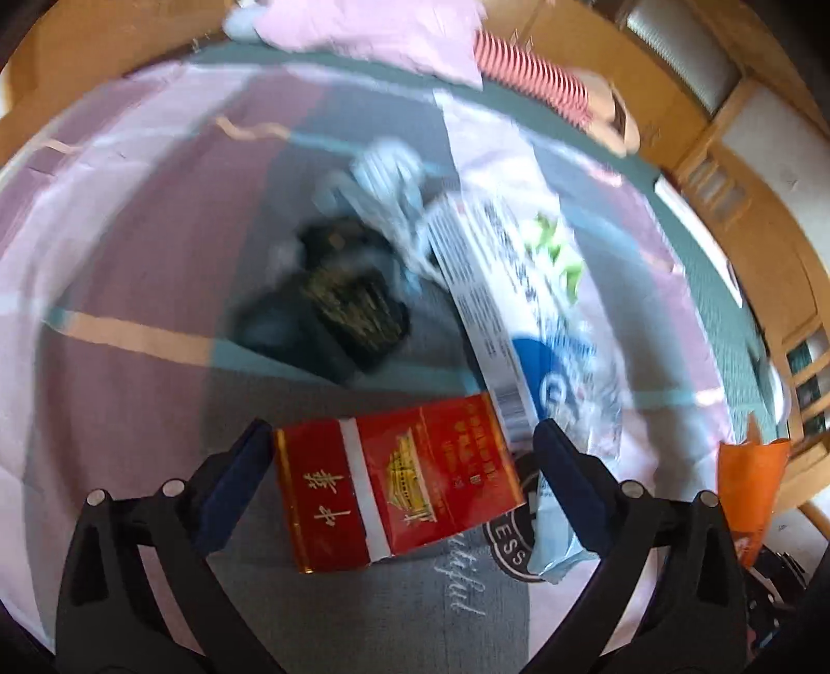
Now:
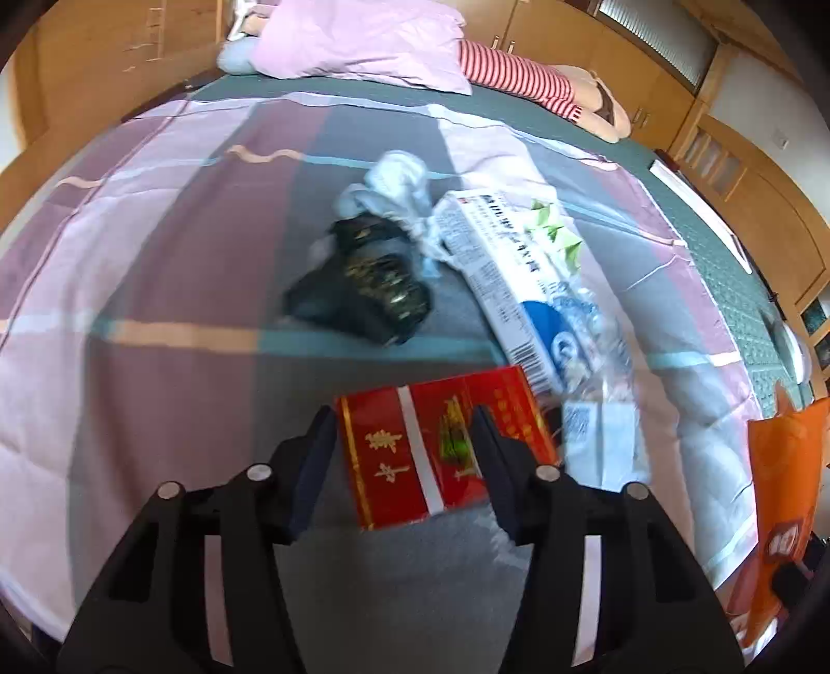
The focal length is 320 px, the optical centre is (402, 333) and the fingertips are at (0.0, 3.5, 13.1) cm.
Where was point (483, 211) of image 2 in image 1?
[482, 224]
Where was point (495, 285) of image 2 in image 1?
[485, 313]
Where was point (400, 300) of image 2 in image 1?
[372, 328]
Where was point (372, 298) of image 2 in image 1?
[339, 324]
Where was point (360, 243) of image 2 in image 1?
[332, 255]
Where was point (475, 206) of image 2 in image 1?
[473, 218]
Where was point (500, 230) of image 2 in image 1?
[498, 249]
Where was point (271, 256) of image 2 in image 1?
[237, 251]
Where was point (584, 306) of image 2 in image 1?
[581, 347]
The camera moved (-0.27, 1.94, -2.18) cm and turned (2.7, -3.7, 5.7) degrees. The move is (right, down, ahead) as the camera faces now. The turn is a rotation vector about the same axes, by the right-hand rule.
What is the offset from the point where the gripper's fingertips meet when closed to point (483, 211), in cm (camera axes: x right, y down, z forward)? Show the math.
In image 1: (482, 224)
Lens distortion: too large to triangulate
Depth ≈ 17.6 cm
Right of the camera ≈ 4.8 cm
Down from the camera ≈ -7.3 cm
Offset = (right, down, depth) − fingertips = (4.8, -7.3, 17.6) − (0.0, 3.5, 13.1) = (4.8, -10.8, 4.5) cm
Between the fingers? no
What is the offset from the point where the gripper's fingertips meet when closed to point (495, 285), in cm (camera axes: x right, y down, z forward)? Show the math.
In image 1: (485, 313)
Lens distortion: small
Corrected for the turn = (485, 313) rotated by (-2.7, 3.7, -5.7) degrees = (505, 319)
Disparity in y = 319 − 285 = 34 px
Pixels from centre = 319 − 333 = -14 px
Depth = (focal length × move down − pixels from centre × move ahead) ÷ disparity = (320 × 1.94 − (-14) × (-2.18)) ÷ 34 = (620.8 − 30.52) ÷ 34 = 590.28 ÷ 34 = 17.4 cm
Right of the camera ≈ 5.2 cm
Down from the camera ≈ -2.7 cm
Offset = (right, down, depth) − fingertips = (5.2, -2.7, 17.4) − (0.0, 3.5, 13.1) = (5.2, -6.2, 4.3) cm
Between the fingers? no
